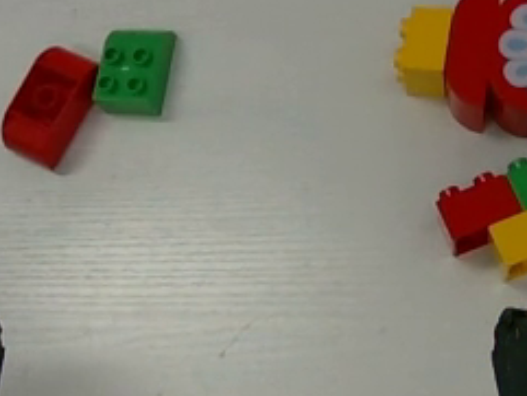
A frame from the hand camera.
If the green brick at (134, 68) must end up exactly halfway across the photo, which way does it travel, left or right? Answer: Right
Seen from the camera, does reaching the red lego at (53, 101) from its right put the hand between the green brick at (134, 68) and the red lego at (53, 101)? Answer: Yes
